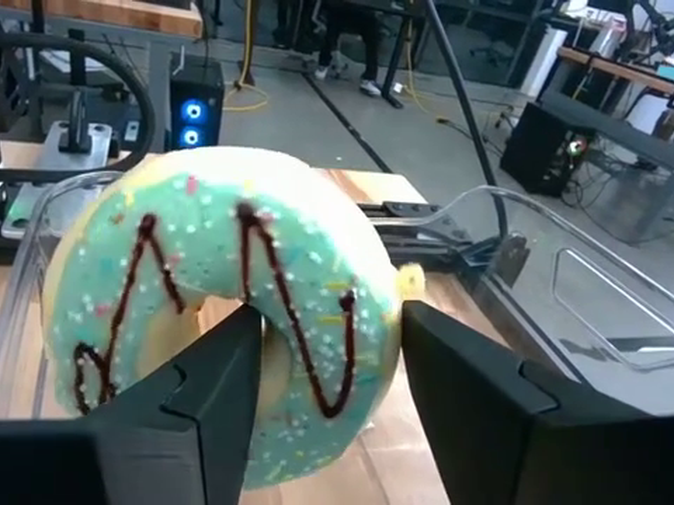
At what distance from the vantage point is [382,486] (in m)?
0.22

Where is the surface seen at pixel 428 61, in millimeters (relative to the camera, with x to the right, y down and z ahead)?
(904, -1904, 4594)

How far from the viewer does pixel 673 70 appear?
8.583 ft

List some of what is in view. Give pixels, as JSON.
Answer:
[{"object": "clear plastic container", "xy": [560, 293]}, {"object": "mint-frosted donut", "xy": [225, 309]}]

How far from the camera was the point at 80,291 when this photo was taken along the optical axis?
93mm

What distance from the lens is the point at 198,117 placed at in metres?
1.89

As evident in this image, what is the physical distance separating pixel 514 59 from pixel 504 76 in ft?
0.57

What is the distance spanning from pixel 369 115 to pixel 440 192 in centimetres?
130.9

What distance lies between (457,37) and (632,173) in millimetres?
2313

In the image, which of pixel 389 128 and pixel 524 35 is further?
pixel 524 35

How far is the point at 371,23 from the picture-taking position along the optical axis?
393.0 cm

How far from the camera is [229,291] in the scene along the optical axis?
0.314ft

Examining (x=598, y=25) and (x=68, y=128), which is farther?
(x=598, y=25)

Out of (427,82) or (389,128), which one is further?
(427,82)

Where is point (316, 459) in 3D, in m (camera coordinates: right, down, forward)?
(-0.005, 0.049, 0.107)

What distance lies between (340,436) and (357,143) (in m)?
3.10

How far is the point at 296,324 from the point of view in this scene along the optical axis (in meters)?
0.10

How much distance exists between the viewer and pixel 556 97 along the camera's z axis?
320.1 centimetres
